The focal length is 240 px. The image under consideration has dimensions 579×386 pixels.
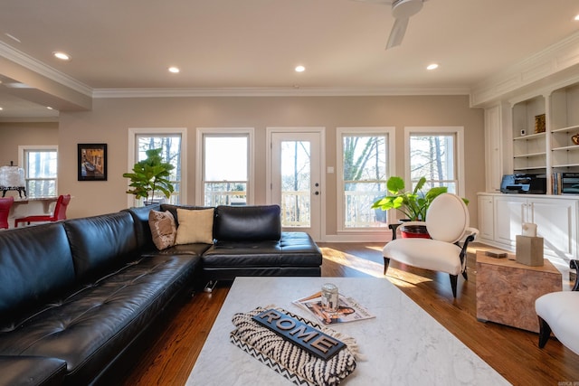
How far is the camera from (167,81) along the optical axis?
4137 millimetres

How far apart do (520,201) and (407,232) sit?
5.97 feet

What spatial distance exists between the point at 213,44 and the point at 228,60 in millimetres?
388

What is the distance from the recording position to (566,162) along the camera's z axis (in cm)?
351

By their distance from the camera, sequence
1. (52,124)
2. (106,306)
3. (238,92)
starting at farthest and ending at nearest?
(52,124) → (238,92) → (106,306)

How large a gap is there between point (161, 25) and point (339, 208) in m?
3.68

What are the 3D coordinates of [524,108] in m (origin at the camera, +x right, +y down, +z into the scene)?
(3.98, -1.44, 4.14)

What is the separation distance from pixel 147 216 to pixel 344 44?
3145 millimetres

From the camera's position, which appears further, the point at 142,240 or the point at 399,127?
the point at 399,127

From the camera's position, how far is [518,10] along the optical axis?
252 centimetres

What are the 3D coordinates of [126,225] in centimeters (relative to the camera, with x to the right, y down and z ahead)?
(-153, 30, 229)

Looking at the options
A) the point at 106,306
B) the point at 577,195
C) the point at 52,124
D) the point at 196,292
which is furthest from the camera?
the point at 52,124

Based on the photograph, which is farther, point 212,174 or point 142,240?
point 212,174

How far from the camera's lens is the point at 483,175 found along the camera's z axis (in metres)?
4.49

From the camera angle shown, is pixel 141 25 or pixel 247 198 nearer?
pixel 141 25

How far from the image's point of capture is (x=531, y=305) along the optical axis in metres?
1.74

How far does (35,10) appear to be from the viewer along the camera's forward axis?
8.14 ft

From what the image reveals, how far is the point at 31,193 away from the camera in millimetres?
5887

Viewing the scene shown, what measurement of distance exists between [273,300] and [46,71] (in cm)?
486

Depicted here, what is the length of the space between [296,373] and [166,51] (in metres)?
3.85

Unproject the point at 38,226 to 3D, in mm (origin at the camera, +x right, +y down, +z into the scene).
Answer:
(-1577, 210, 1534)

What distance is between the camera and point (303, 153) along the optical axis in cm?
460

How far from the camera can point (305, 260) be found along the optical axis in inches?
94.2
